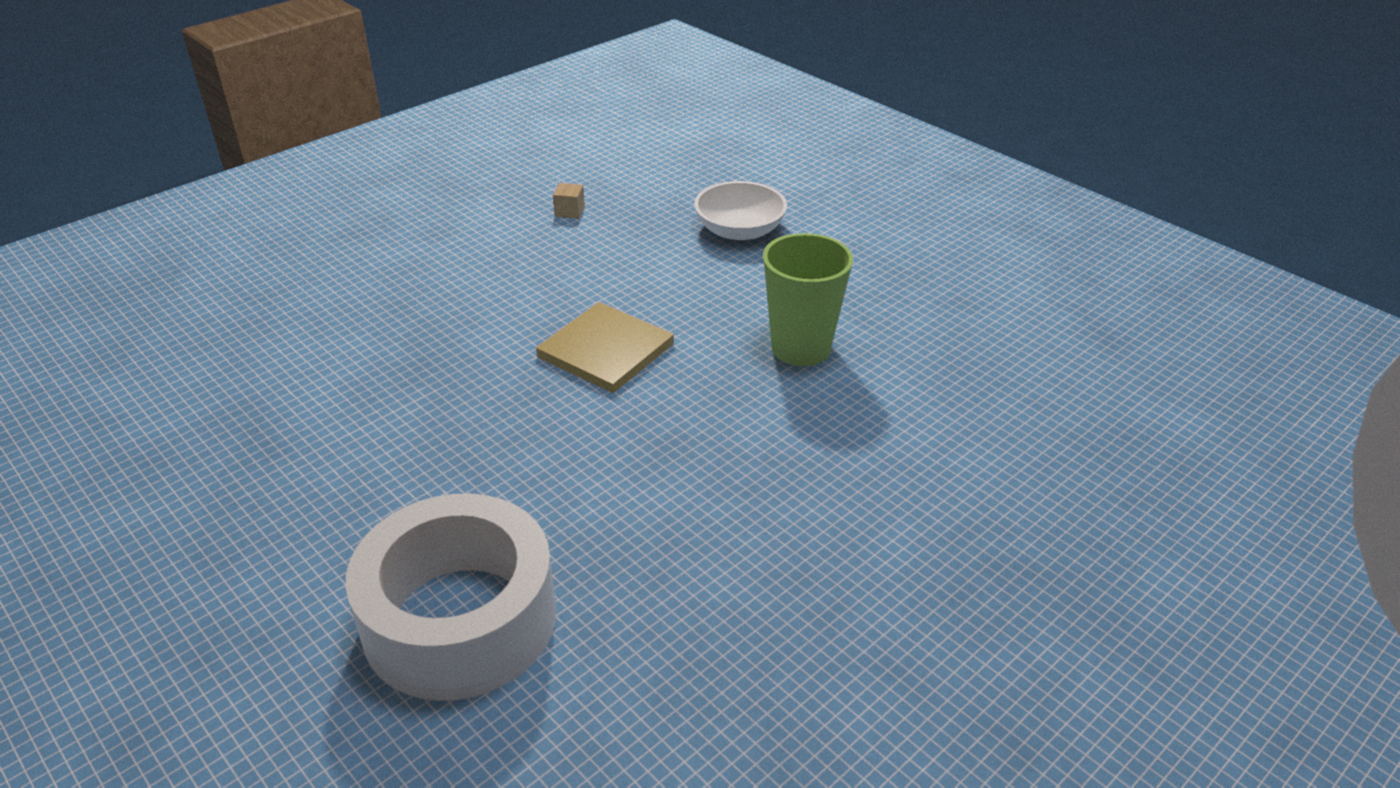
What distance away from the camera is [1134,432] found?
0.771 m

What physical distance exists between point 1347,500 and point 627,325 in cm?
51.4

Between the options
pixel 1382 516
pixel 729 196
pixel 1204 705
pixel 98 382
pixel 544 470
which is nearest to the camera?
pixel 1382 516

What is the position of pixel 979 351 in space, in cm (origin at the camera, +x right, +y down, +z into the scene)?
(21.5, -3.3, 84.4)

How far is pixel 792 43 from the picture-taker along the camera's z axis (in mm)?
2961

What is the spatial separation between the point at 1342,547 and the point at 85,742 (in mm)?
740

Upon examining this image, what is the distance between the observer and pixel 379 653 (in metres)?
0.589

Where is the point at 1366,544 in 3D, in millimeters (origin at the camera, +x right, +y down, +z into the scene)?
(201, 45, 331)

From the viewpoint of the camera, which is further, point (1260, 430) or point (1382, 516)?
point (1260, 430)

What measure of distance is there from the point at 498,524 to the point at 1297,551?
49.3 cm

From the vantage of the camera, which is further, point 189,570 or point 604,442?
point 604,442

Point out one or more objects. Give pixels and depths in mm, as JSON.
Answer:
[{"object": "bowl", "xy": [740, 209], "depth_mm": 998}, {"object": "tile", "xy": [605, 346], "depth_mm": 831}]

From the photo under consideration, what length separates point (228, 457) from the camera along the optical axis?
29.50 inches

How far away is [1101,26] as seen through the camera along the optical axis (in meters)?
3.060

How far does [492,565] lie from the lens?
66.5 centimetres

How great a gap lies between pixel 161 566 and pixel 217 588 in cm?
4.4

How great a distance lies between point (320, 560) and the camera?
2.223 ft

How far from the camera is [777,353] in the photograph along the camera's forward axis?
0.833 meters
